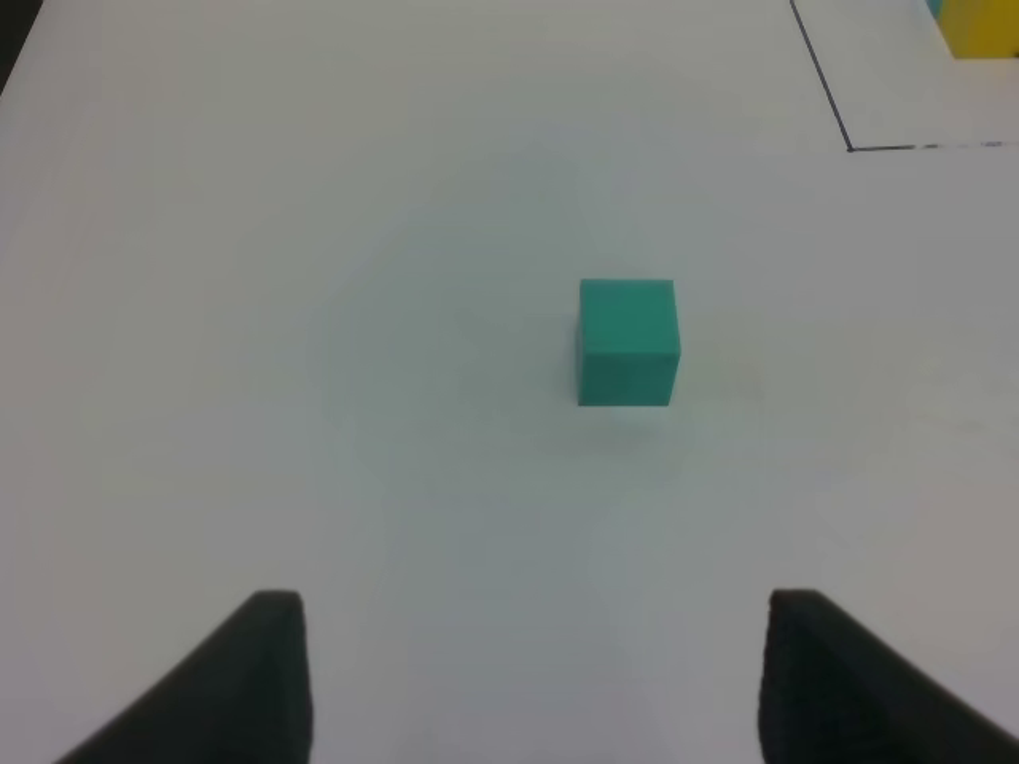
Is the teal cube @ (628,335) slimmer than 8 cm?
Yes.
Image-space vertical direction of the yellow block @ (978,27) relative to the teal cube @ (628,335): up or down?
up
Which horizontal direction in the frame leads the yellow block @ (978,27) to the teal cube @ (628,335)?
left
